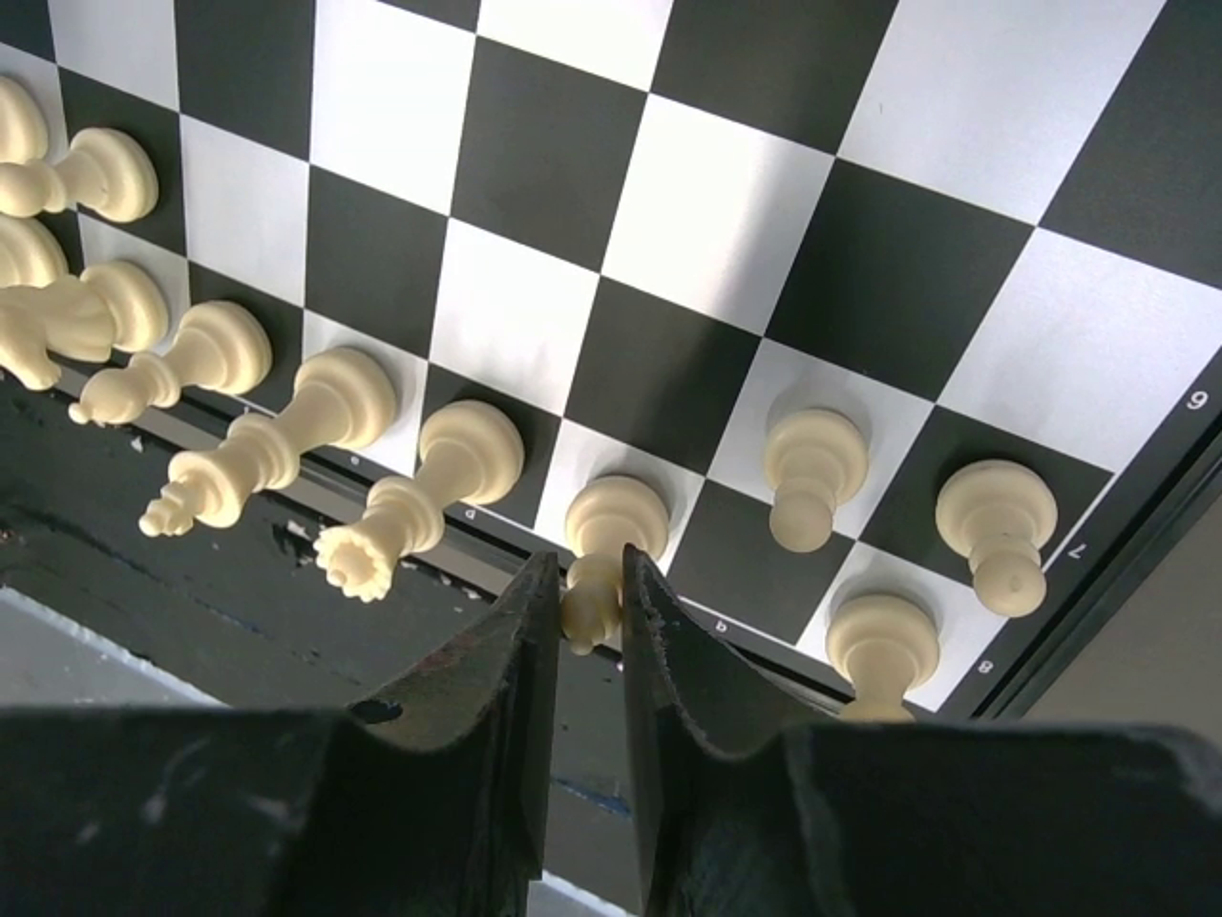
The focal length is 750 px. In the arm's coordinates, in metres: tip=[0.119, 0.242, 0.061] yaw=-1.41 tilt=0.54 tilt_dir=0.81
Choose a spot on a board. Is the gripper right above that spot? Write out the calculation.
Board: at (655, 228)
Where the gripper would land: (595, 560)
Gap right in the picture ≈ 0.002 m
Gap up in the picture ≈ 0.061 m
Picture right, in the arm's axes = (cos(yaw), sin(yaw)) = (cos(-1.41), sin(-1.41)) = (0.160, -0.987)
Picture up, in the arm's axes = (-sin(yaw), cos(yaw)) = (0.987, 0.160)
Move = gap right * picture right + gap up * picture up = 0.002 * (0.160, -0.987) + 0.061 * (0.987, 0.160) = (0.061, 0.008) m
Target = tip + move = (0.119, 0.242) + (0.061, 0.008) = (0.180, 0.250) m
Distance to move = sqrt(0.061^2 + 0.008^2) = 0.062 m
Lined up (within 0.02 m)? 0.062 >= 0.02, so no
